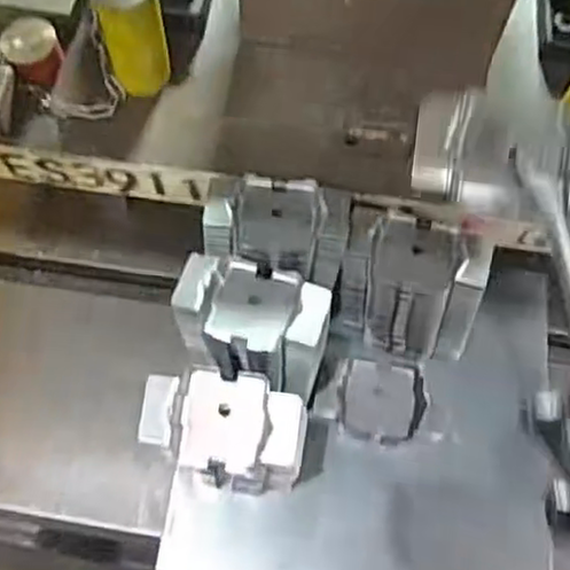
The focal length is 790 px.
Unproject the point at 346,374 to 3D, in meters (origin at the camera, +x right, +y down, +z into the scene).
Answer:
(0.044, 0.063, 0.588)

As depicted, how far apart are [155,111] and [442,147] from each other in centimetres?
23.5

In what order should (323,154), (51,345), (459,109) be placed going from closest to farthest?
(459,109), (323,154), (51,345)

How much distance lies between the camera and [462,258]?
19.82 inches

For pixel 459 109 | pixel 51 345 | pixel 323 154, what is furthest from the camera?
pixel 51 345

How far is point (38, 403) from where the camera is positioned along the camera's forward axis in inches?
23.79

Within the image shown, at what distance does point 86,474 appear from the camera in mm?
593

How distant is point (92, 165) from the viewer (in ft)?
1.803

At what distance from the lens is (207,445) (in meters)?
0.469

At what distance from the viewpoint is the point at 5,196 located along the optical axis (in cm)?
66.5

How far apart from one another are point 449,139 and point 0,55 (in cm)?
32.6

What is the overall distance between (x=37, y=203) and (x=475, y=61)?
37.2 cm

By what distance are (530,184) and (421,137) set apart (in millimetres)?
56

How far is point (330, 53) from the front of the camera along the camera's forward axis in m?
0.540

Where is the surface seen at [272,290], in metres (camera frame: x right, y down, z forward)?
(-0.008, 0.003, 0.493)

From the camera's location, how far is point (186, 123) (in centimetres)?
53.1

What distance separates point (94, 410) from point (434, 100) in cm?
35.7

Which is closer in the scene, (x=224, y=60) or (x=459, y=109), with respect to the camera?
(x=459, y=109)

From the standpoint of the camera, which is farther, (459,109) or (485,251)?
(485,251)

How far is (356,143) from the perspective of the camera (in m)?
0.550

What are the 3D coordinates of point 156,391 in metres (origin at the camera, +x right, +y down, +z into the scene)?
(-0.075, 0.061, 0.467)

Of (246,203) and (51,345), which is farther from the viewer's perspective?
(51,345)

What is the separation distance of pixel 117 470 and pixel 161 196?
0.671 feet
